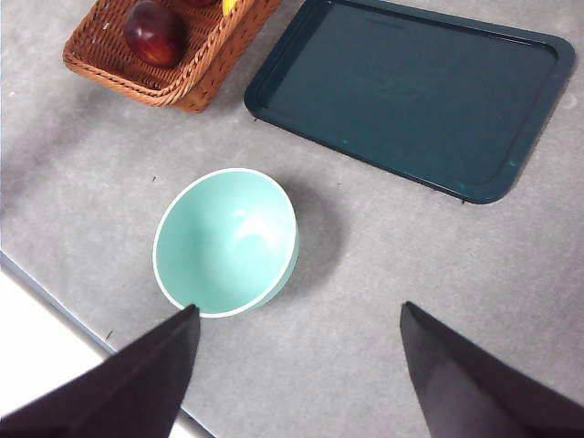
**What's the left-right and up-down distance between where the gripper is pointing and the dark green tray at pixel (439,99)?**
12.2 cm right; 3.8 cm up

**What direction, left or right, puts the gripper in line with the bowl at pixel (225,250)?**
left

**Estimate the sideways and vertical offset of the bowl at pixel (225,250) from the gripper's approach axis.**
6.7 cm left; 9.0 cm down

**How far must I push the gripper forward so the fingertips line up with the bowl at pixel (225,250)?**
23.3 cm

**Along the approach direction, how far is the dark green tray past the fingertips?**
26.9 cm

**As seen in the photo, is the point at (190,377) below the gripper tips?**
yes

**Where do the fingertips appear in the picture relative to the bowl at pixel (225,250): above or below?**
below

